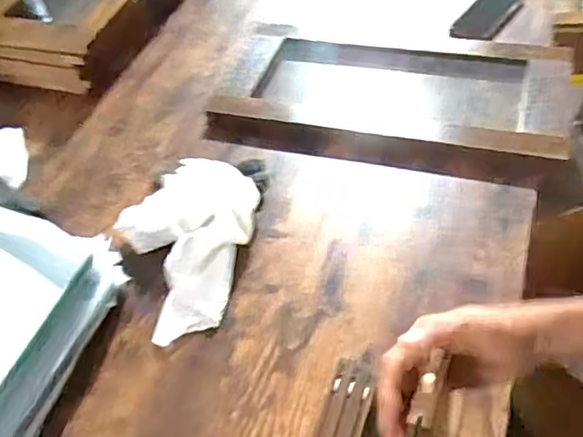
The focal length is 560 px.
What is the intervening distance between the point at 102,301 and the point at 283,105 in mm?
466

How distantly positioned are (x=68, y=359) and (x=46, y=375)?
0.101ft

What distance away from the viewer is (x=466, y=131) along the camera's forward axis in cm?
83.8

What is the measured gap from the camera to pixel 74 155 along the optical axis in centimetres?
95.6

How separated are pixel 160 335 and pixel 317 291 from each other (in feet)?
0.664

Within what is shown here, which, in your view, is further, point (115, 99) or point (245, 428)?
point (115, 99)

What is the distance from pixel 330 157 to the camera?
87.0cm

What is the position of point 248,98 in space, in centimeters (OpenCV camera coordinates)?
(-7.3, -20.3, 94.8)

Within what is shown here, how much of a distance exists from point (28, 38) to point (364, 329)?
2.657 ft

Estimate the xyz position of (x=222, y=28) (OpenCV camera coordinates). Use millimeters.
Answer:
(-150, -412, 1212)

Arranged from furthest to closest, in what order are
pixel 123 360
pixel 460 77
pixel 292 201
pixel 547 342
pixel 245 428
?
pixel 460 77 → pixel 292 201 → pixel 123 360 → pixel 245 428 → pixel 547 342

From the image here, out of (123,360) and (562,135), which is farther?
(562,135)

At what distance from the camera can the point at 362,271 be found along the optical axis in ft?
2.412

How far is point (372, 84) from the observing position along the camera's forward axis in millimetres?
1008

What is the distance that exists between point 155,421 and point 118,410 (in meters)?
0.049

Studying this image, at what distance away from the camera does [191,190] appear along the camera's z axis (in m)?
0.775

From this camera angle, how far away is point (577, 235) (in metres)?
1.346

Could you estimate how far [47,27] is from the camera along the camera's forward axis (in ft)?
3.303

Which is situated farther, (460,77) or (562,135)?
(460,77)

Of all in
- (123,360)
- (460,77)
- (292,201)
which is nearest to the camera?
(123,360)

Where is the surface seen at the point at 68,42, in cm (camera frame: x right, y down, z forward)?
(-39.9, -31.5, 99.9)

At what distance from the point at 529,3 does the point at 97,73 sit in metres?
0.876

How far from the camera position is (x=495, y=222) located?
760 millimetres
